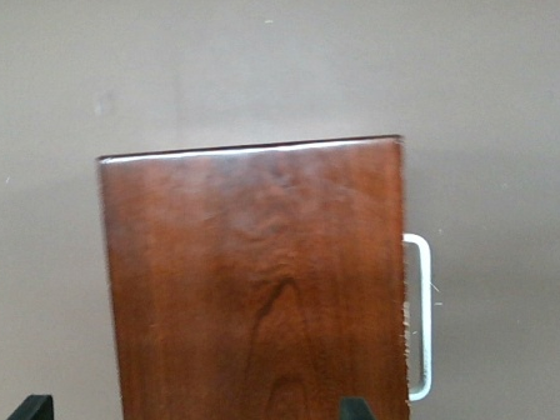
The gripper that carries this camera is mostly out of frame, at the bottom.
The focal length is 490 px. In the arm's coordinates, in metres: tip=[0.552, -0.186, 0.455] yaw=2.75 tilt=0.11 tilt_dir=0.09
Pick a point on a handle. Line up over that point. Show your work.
Handle: pixel (425, 251)
Where the gripper would land: (245, 256)
Gap right in the image ~ 0.179 m
Gap up in the image ~ -0.016 m
Image right, in the arm's axes = (cos(yaw), sin(yaw)) = (cos(2.75), sin(2.75)) = (-0.924, 0.382)
Image up, in the arm's axes = (-sin(yaw), cos(yaw)) = (-0.382, -0.924)
Move = gap right * image right + gap up * image up = 0.179 * (-0.924, 0.382) + (-0.016) * (-0.382, -0.924) = (-0.159, 0.083) m
New position = tip + move = (0.552, -0.186) + (-0.159, 0.083) = (0.393, -0.103) m
Distance to move = sqrt((-0.159)**2 + 0.083**2) = 0.179 m
Lined up before the move (within 0.02 m)? 0.179 >= 0.02, so no
